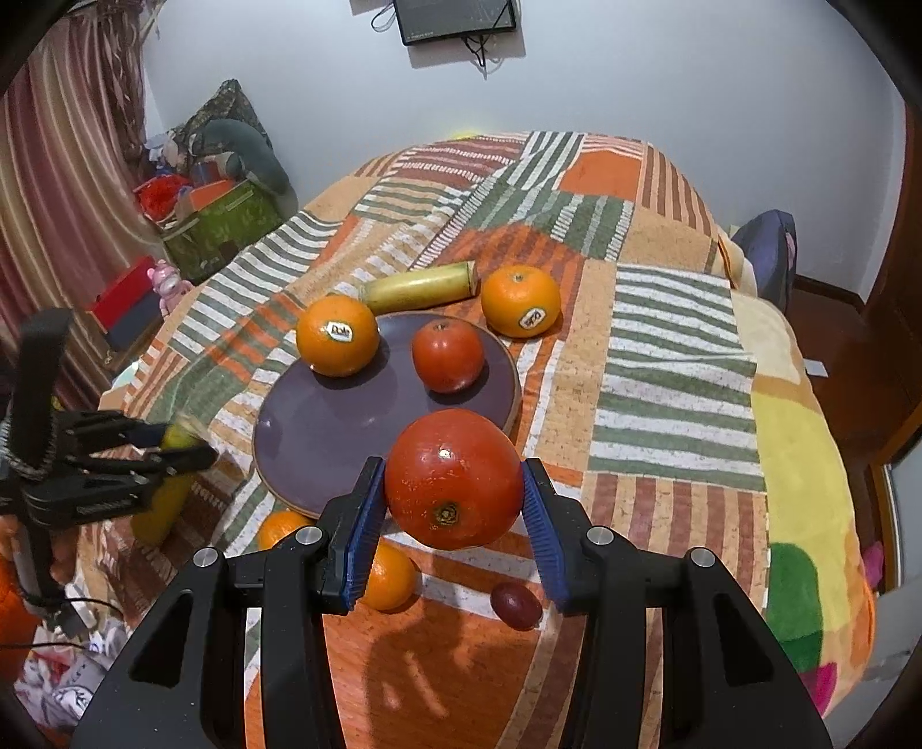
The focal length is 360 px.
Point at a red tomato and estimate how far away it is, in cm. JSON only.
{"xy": [454, 484], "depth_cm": 9.5}
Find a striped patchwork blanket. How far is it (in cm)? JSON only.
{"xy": [675, 358], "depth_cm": 23.2}
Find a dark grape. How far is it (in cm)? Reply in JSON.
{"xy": [514, 604], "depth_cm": 13.7}
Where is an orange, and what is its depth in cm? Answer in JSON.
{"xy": [339, 343], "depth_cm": 24.6}
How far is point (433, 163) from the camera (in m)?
0.51
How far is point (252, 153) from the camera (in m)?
1.14
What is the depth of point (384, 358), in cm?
28.6
